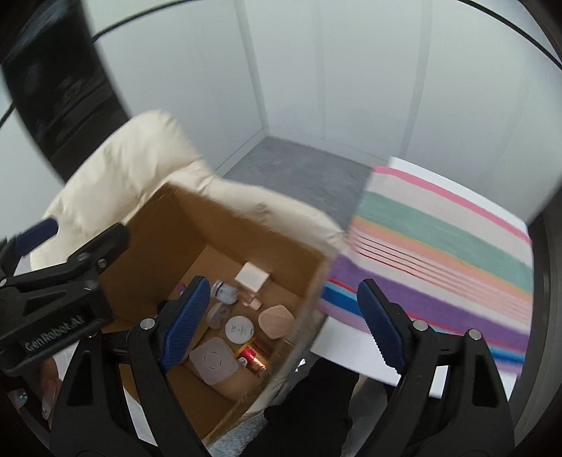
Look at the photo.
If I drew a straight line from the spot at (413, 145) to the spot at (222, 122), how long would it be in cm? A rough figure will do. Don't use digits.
one hundred centimetres

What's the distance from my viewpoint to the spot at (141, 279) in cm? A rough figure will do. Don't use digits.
thirty-six centimetres

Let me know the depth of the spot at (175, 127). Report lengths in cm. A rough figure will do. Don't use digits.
forty-four centimetres

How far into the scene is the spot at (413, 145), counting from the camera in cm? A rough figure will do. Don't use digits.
eighty-six centimetres

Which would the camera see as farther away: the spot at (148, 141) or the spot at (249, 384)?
the spot at (148, 141)

